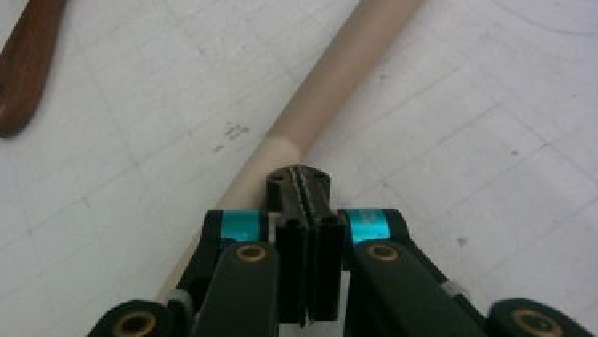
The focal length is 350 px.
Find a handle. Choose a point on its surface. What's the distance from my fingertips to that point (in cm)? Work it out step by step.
Where the fingertips would meet: pixel (285, 204), depth ≈ 11.2 cm
Handle: pixel (12, 92), depth ≈ 14.9 cm
Forward = object depth - fingertip depth = 14.9 - 11.2 = 3.7 cm
Right of the fingertips ≈ -11.5 cm
Down from the fingertips ≈ -4.6 cm
Distance = √(forward² + right² + down²) = √(3.7² + (-11.5)² + (-4.6)²) = 12.9 cm
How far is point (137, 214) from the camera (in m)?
0.13
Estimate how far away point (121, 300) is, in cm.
11.6
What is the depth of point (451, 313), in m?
0.05
